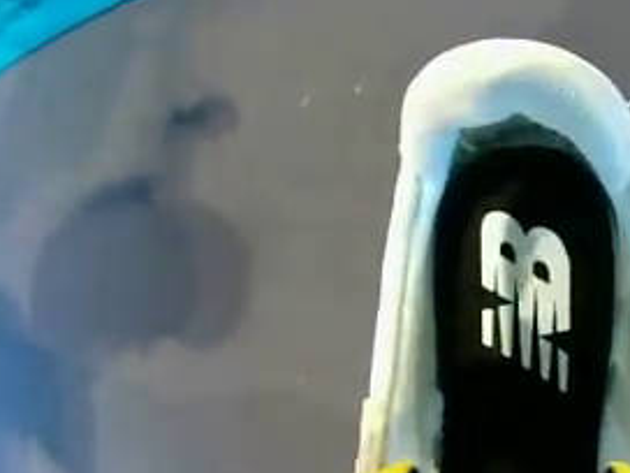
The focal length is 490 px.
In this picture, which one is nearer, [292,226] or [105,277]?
[292,226]

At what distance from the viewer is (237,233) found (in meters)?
0.244

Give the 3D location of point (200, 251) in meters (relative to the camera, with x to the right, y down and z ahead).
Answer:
(-0.062, 0.007, 0.255)

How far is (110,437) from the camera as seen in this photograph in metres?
0.298

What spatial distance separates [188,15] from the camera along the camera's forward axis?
274 millimetres

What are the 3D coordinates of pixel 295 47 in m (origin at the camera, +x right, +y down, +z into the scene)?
(-0.016, -0.093, 0.235)

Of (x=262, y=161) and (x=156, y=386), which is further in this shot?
(x=156, y=386)

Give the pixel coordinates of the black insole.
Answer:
(526, 325)

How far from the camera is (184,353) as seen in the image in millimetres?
261

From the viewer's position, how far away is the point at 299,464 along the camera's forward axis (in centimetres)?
22.7

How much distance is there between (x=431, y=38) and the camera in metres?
0.203

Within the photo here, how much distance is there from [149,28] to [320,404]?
250mm

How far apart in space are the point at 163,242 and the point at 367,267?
0.410 feet

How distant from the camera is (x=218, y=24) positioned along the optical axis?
261mm

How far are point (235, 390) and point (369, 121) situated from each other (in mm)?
147

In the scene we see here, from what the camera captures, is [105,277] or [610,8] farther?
[105,277]

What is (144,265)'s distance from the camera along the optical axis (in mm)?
276

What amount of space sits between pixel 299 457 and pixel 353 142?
0.496 ft
